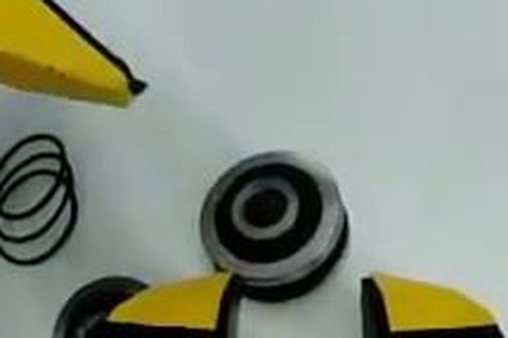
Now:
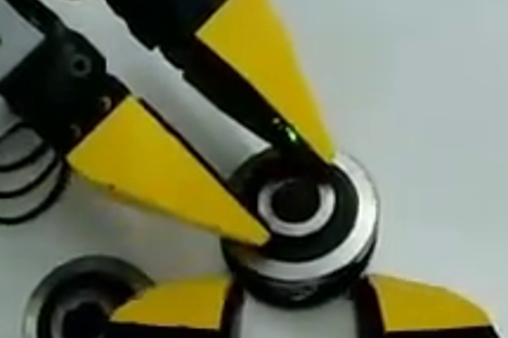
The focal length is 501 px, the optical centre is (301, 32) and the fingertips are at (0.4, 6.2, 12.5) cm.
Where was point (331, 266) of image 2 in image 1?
[302, 263]
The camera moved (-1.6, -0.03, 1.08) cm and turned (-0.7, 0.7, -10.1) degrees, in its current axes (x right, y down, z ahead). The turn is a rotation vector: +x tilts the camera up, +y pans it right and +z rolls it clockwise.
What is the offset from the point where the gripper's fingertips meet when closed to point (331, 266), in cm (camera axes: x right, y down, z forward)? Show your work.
Match in image 1: (302, 263)
Lens distortion: too large to triangulate
Depth by eye ≈ 10.9 cm
Right of the camera ≈ 0.7 cm
Down from the camera ≈ 5.5 cm
Offset = (right, down, depth) − fingertips = (0.7, 5.5, 10.9) − (0.4, 6.2, 12.5) = (0.3, -0.7, -1.6) cm
Would the fingertips close on that exact spot? yes
